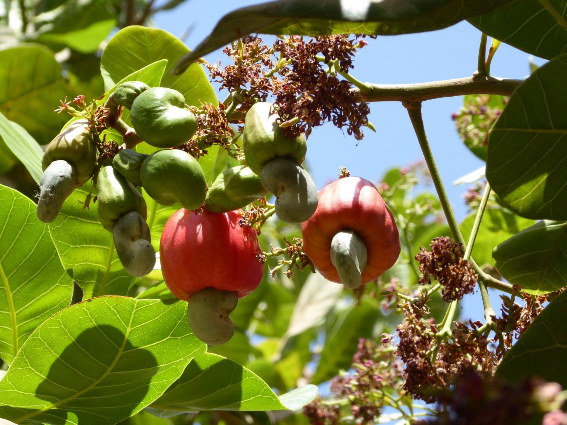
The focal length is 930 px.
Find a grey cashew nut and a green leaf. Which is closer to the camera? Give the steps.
Grey cashew nut: at (290, 189), depth ~ 39.5 cm
Green leaf: at (225, 390), depth ~ 50.2 cm
Compare the depths: 39.5 < 50.2
Closer: grey cashew nut
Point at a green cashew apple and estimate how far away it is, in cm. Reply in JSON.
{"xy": [65, 167], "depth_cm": 40.7}
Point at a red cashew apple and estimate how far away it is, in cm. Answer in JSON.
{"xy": [209, 268], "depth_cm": 45.2}
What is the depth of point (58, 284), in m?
0.512
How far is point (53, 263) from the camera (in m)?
0.510
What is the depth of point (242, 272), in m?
0.461
